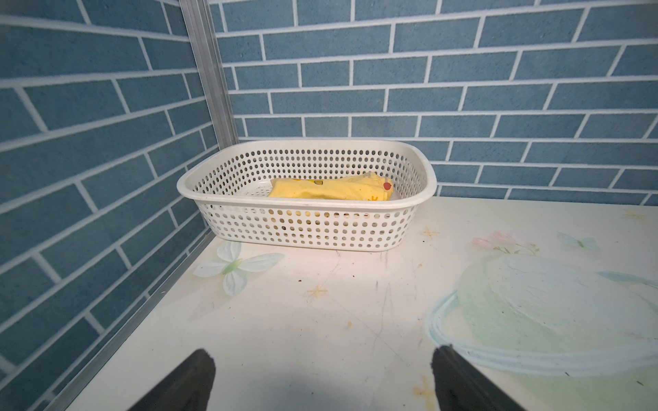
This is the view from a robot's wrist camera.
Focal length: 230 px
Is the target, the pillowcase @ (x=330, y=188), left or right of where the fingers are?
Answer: Right.
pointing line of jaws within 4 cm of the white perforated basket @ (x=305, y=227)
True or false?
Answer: False.
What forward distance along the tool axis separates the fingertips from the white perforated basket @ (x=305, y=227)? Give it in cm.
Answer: Around 20 cm.
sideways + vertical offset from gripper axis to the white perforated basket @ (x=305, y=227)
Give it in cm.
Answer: Left by 2 cm / down by 6 cm.
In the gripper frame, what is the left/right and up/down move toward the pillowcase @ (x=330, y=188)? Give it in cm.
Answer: Right by 1 cm / down by 4 cm.
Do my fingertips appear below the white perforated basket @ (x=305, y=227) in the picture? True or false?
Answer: True.
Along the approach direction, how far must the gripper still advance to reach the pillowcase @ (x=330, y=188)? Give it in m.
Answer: Around 0.27 m.
